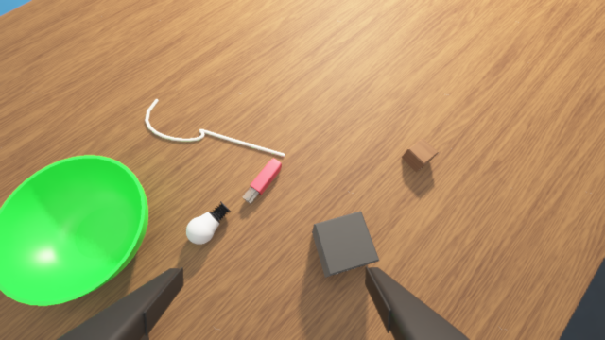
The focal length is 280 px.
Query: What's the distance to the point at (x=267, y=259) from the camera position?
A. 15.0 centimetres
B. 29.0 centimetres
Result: B
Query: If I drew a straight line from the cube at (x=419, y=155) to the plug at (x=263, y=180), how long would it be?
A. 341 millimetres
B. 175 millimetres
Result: B
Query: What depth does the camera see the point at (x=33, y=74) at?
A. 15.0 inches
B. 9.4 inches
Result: A
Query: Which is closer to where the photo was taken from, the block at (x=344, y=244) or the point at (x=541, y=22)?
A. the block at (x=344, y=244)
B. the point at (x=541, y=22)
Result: A
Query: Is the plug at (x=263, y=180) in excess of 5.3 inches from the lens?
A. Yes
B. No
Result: A
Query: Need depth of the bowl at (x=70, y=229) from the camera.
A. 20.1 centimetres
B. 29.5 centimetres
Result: B
